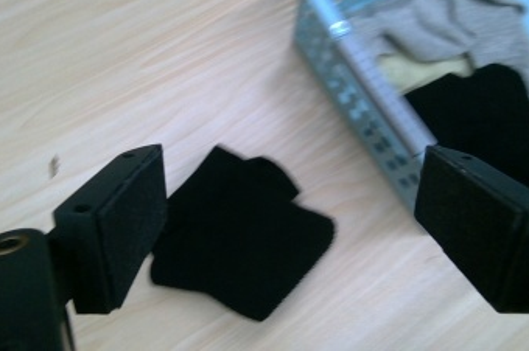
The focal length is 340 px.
Prompt: For the black sock, the stationary target, which direction must the blue basket at (x=364, y=75) be moved horizontally in the image?
Response: Left.

Prompt: Moving the black sock toward the blue basket at (x=364, y=75): up or down, as seen in the picture?
Response: Up.

Prompt: Would a 0.26 m gap between the fingers be wide enough for the black sock? Yes or no?
Response: Yes.

